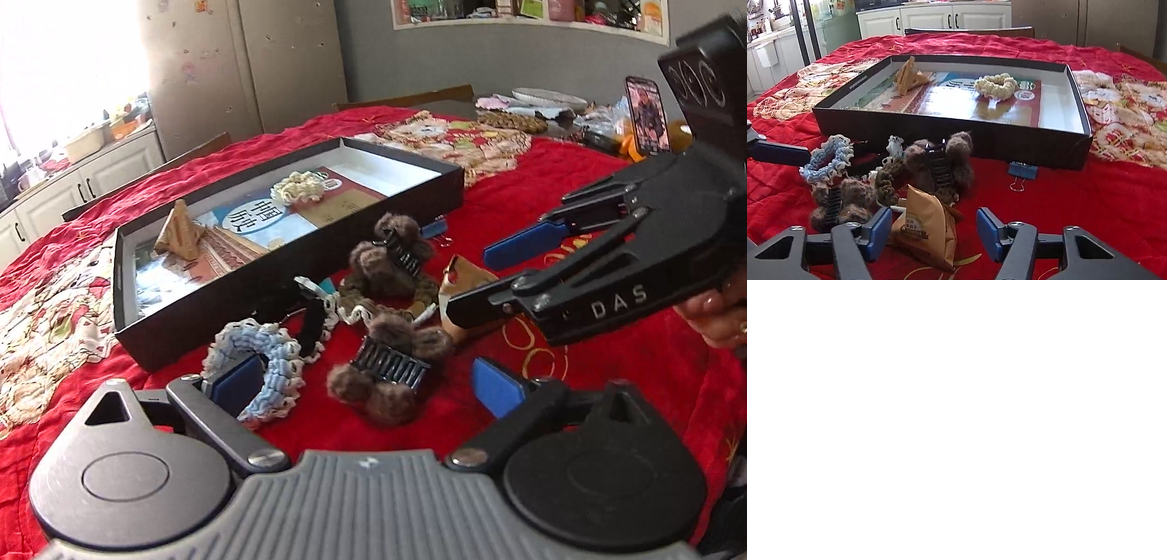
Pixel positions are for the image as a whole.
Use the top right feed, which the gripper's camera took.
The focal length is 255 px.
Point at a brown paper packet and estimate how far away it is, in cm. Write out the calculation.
Pixel: (909, 76)
Edges: (895, 88), (918, 70)
Size in the image = √((918 − 895)² + (88 − 70)²) = 29 px
Physical size ≈ 4.4 cm
Distance = focal length × physical size ÷ size in the image = 255 × 4.4 ÷ 29 = 38.7 cm
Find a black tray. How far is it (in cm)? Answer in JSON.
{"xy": [1078, 99], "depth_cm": 26.6}
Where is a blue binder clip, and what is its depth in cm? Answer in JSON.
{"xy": [1022, 171], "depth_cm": 22.0}
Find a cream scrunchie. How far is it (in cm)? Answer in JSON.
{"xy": [996, 86], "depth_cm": 31.6}
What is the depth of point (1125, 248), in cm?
14.2
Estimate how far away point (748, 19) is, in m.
2.666
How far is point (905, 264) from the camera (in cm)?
16.1
